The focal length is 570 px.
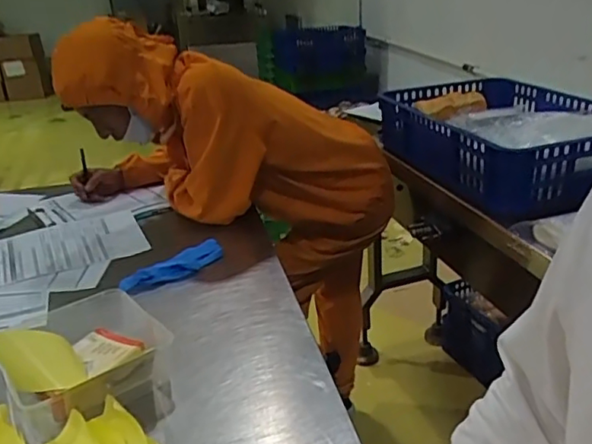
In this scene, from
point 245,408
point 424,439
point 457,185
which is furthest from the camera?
point 424,439

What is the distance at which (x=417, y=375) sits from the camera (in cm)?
203.9

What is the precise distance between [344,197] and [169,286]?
480 millimetres

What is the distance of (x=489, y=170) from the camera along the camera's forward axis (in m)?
1.05

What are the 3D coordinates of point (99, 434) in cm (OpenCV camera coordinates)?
(-22.2, 24.1, 66.0)

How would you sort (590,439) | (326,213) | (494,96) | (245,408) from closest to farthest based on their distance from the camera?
(590,439)
(245,408)
(326,213)
(494,96)

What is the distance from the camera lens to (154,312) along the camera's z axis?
2.927ft

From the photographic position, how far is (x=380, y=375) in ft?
6.55

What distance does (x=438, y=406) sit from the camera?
199.3cm

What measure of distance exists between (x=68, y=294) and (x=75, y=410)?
0.38 meters

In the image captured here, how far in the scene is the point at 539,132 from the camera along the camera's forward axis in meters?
1.07

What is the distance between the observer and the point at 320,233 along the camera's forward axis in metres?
1.37

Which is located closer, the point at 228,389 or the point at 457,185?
the point at 228,389

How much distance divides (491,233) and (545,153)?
33.5cm

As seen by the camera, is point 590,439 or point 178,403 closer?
point 590,439

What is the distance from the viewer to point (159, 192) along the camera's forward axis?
1387 mm

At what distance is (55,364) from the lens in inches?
30.55

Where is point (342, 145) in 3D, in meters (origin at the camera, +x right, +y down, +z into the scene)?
(0.110, -0.180, 1.340)

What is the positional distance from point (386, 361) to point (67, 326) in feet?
4.60

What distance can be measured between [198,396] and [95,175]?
2.411 ft

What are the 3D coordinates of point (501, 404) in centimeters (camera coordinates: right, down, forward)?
(15.4, 13.7, 42.0)

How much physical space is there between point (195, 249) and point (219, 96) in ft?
0.92

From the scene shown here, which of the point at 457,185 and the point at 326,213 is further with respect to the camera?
the point at 326,213
